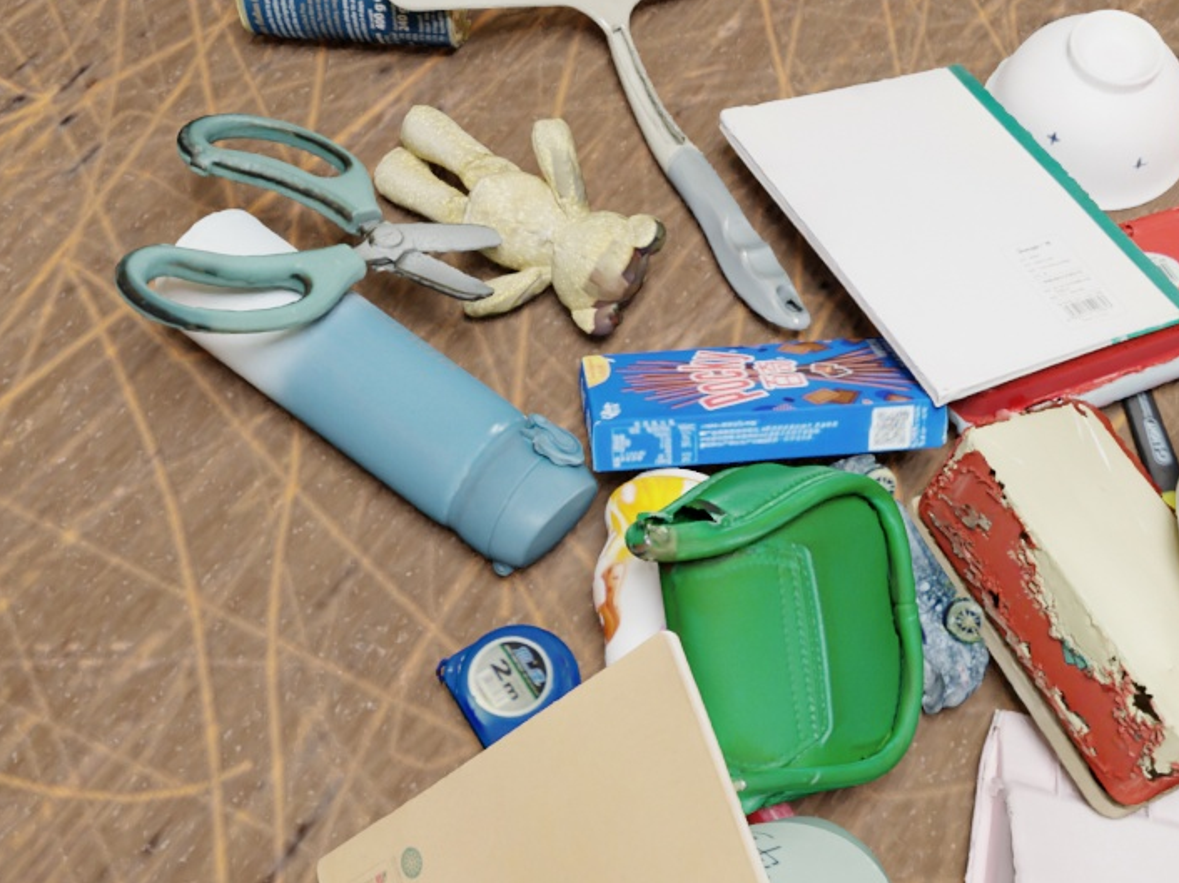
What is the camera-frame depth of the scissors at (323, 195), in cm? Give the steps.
Opposite edges: (117, 287), (489, 287)
Physical size parallel to the image plane ≈ 17.0 cm
Size in pixels = 489 - 117 = 372 px
Focal length ≈ 1530 px
Depth = focal length · physical size / size in pixels = 1530 · 17.0 / 372 = 69.9 cm
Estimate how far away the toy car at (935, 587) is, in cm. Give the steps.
Opposite edges: (869, 455), (960, 705)
Physical size parallel to the image plane ≈ 11.8 cm
Size in pixels = √((960 - 869)² + (705 - 455)²) = 266 px
Depth = focal length · physical size / size in pixels = 1530 · 11.8 / 266 = 67.9 cm
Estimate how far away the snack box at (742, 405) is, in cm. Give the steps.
Opposite edges: (586, 433), (946, 409)
Physical size parallel to the image plane ≈ 16.5 cm
Size in pixels = √((946 - 586)² + (433 - 409)²) = 361 px
Depth = focal length · physical size / size in pixels = 1530 · 16.5 / 361 = 69.9 cm
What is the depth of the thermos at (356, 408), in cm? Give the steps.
Opposite edges: (181, 236), (570, 530)
Physical size parallel to the image plane ≈ 22.2 cm
Size in pixels = √((570 - 181)² + (530 - 236)²) = 488 px
Depth = focal length · physical size / size in pixels = 1530 · 22.2 / 488 = 69.6 cm
